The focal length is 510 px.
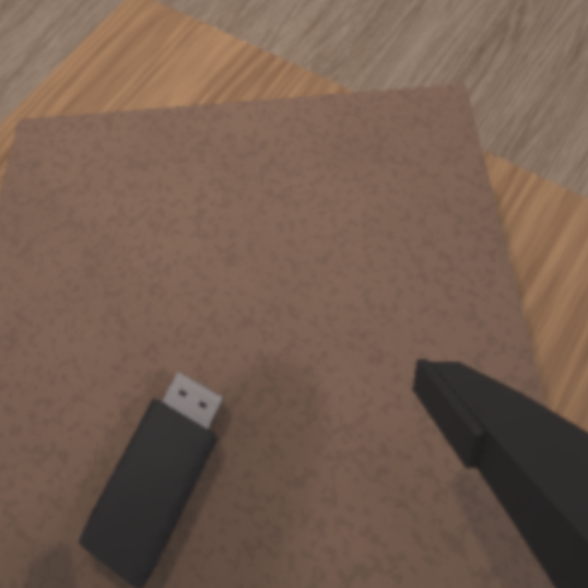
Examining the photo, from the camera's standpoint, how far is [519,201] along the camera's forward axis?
0.686ft

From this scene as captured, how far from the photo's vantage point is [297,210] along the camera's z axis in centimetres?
16.3

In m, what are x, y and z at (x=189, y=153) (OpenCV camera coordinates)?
(-0.036, -0.049, 0.169)

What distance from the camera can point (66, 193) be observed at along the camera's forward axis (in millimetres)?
166

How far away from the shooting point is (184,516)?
140 millimetres

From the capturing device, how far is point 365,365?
15.0cm

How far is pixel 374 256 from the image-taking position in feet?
0.519

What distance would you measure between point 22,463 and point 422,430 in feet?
0.352

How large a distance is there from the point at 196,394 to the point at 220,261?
0.131ft

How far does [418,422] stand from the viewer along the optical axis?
146mm

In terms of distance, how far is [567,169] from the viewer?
115.8 cm

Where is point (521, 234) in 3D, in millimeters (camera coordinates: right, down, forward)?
(81, -24, 205)
